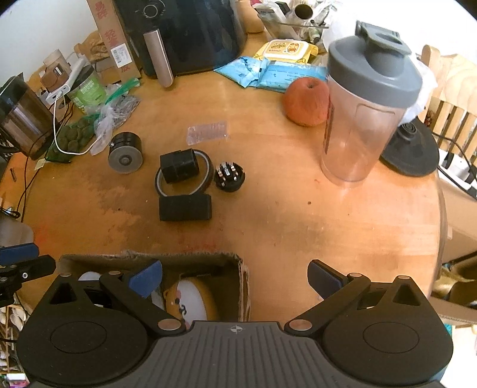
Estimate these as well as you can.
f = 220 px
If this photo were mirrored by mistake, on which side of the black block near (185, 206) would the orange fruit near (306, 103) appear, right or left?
left
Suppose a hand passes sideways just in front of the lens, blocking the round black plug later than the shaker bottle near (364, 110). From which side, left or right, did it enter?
right
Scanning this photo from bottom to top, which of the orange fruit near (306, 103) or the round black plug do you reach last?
the orange fruit
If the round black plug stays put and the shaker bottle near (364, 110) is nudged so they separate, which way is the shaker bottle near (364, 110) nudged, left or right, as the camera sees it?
right
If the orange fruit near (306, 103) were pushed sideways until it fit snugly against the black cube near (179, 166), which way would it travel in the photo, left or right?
left
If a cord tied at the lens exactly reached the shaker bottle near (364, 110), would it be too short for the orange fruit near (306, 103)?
yes
